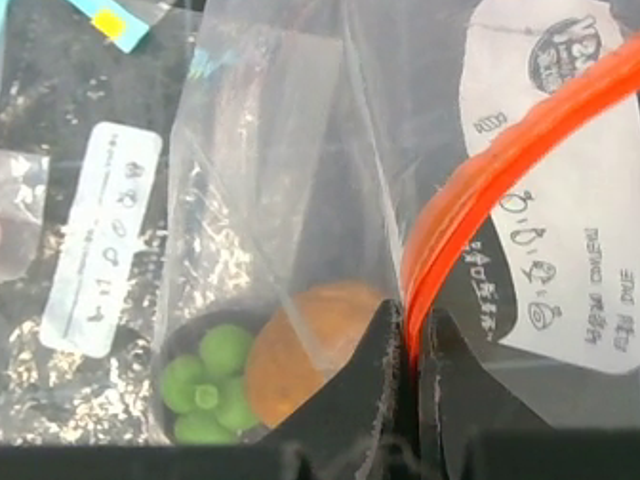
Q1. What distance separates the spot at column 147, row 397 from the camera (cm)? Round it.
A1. I'd estimate 36 cm.

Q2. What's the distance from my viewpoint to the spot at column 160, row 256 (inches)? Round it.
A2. About 14 in.

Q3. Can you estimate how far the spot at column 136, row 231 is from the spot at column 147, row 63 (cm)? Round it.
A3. It comes to 8 cm.

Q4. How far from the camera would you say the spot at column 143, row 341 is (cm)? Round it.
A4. The camera is 36 cm from the spot at column 143, row 341.

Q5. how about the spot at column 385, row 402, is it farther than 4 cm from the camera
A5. yes

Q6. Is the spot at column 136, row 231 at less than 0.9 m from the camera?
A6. yes

